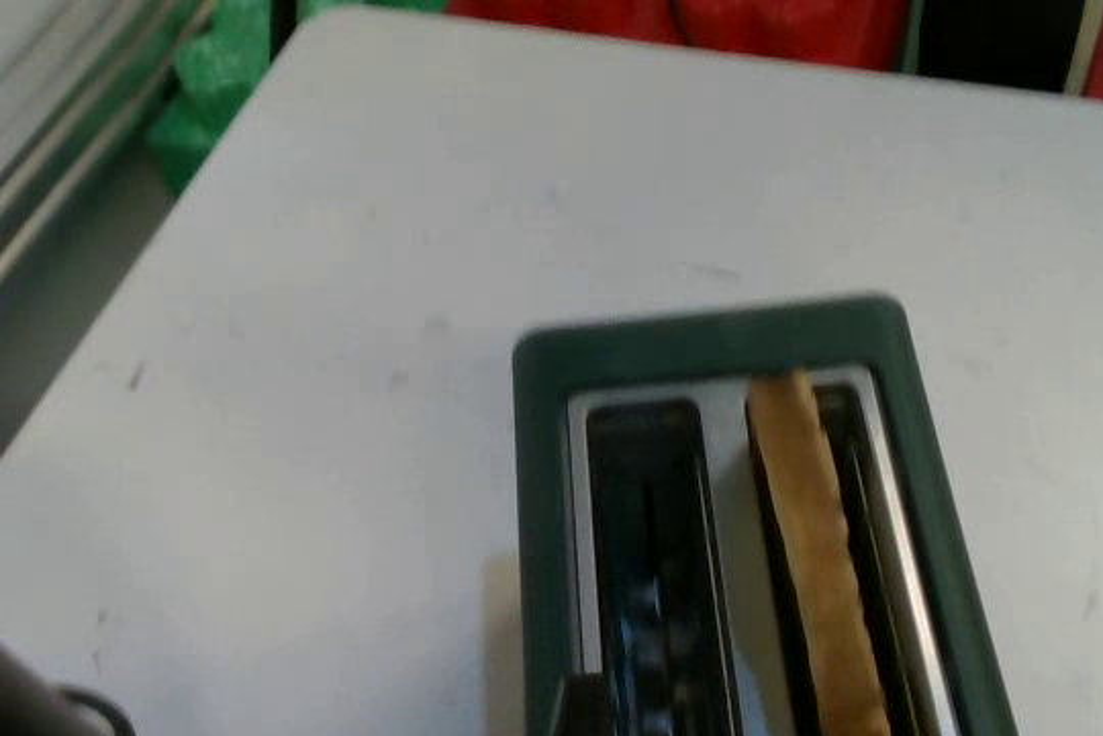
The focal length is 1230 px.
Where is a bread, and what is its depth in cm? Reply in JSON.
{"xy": [787, 430], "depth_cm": 33.5}
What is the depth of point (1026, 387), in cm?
58.8
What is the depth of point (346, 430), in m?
0.595
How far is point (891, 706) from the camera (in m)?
0.338
